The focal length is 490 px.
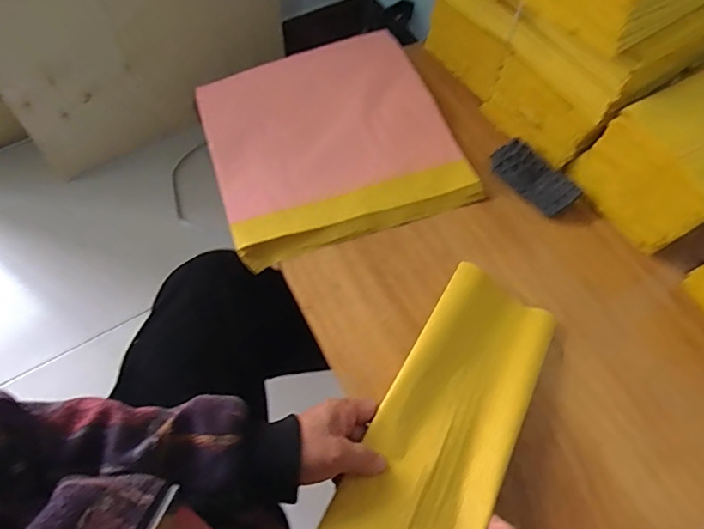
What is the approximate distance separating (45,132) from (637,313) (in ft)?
3.68

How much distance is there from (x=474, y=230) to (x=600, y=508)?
0.989 feet

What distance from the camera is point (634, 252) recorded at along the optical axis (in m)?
0.57

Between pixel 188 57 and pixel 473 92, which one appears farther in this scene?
pixel 188 57

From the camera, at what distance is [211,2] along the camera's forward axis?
3.423 feet

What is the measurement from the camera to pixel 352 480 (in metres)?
0.40

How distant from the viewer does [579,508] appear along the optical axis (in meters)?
0.44

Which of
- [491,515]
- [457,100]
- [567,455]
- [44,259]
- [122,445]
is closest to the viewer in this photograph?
[122,445]

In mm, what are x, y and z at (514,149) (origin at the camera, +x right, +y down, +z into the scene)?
(199, -140, 602)

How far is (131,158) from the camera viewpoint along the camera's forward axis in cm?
113.7

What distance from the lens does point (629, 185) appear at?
1.784 ft

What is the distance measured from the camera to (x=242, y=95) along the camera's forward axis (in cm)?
65.6

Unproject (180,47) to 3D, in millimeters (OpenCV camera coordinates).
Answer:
(-367, -464, 1056)

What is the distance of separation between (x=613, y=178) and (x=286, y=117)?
400 millimetres

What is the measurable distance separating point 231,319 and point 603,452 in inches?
15.95

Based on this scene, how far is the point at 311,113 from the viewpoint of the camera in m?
0.63

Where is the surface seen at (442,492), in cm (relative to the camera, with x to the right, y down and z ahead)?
(7.5, 18.8, 40.7)

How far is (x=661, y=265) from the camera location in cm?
56.7

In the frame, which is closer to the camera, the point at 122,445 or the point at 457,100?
the point at 122,445

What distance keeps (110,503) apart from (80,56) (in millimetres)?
956

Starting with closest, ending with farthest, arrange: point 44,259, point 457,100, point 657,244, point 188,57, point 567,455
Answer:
point 567,455 < point 657,244 < point 457,100 < point 188,57 < point 44,259

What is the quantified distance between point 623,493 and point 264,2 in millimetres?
1147

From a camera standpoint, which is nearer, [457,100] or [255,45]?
[457,100]
